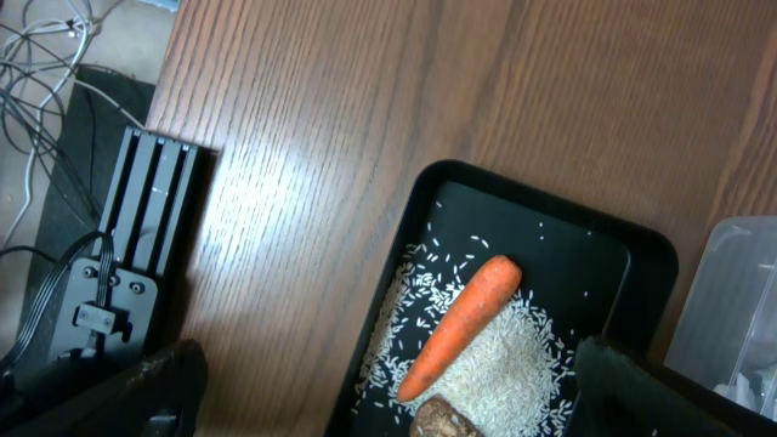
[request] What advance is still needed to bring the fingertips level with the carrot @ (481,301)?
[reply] Something like 15.6 cm.
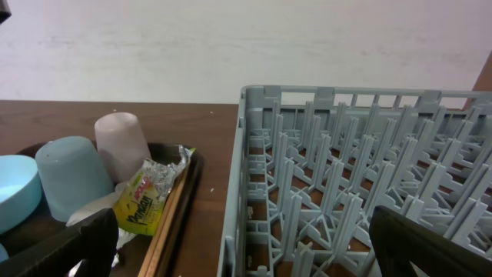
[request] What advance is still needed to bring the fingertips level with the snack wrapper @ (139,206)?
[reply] Something like 16.3 cm.
